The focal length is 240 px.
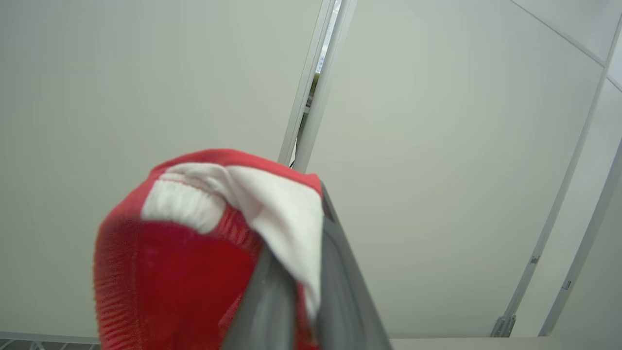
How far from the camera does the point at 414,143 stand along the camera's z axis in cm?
67.3

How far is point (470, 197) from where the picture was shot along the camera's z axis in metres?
0.778

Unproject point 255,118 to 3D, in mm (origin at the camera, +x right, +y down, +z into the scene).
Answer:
(-122, -126, 545)

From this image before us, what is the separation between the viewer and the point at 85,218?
48.4 centimetres

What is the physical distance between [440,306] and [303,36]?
1004mm

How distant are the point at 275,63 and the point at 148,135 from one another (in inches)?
12.17

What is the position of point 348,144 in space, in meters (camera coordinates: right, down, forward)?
(0.103, -0.076, 0.620)

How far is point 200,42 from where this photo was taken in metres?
0.480

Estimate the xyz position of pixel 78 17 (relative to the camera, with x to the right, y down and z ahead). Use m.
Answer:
(-0.425, -0.290, 0.412)

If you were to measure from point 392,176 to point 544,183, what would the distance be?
70.3cm

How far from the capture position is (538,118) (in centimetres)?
78.8

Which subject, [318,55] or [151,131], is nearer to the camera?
[151,131]

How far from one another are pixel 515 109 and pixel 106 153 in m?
1.133

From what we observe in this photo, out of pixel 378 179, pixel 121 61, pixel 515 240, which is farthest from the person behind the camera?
pixel 515 240

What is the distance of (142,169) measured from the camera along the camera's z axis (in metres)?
0.499

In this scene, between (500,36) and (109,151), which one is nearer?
(109,151)

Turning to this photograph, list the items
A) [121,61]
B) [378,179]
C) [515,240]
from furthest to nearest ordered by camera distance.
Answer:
[515,240]
[378,179]
[121,61]

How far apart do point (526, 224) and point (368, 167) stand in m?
0.771

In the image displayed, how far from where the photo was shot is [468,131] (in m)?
0.712

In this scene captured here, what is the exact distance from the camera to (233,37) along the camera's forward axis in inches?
19.51

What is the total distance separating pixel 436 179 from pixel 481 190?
20.6 centimetres

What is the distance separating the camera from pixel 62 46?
41.4 centimetres

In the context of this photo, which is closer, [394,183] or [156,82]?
[156,82]
